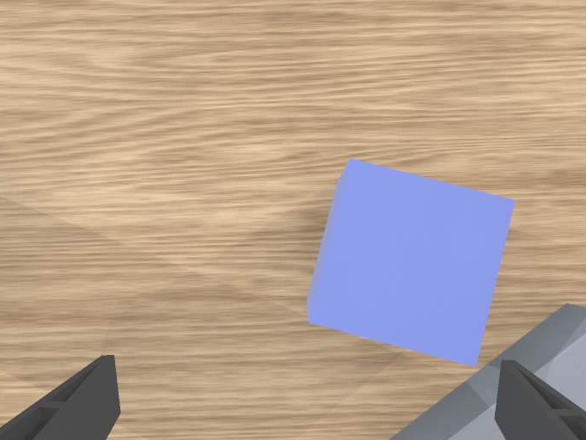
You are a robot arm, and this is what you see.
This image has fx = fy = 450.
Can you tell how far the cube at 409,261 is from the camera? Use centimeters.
Roughly 14.5 centimeters
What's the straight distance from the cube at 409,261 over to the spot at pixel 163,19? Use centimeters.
Roughly 15.7 centimeters
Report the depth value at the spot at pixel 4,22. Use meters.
Roughly 0.210 meters
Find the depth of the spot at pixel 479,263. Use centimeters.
Roughly 14.5 centimeters
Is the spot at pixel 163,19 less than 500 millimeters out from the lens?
Yes
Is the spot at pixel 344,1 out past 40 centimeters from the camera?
No
